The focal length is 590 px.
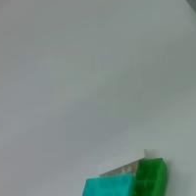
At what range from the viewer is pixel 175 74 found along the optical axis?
0.416m

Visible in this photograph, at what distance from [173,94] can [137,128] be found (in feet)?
0.113

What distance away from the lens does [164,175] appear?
13.81 inches

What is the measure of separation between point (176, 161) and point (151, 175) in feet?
0.070

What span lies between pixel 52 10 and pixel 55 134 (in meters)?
0.166

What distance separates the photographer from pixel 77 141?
0.416m

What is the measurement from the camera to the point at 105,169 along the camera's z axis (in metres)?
0.384

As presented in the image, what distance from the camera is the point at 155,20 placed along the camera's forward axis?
1.552 ft

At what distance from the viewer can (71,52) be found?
496mm

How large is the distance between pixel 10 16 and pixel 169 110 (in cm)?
24.9

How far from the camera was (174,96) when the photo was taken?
40.0 centimetres

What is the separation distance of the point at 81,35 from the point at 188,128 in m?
0.167

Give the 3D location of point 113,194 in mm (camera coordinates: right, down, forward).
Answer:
(9, 56, 347)

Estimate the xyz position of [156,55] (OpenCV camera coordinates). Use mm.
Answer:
(43, -32, 442)

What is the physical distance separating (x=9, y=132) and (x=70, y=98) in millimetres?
52

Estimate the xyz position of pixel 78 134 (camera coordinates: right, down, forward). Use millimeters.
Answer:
(-13, 26, 421)

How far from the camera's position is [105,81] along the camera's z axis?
44.8 centimetres

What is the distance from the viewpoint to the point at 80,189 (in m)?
0.383
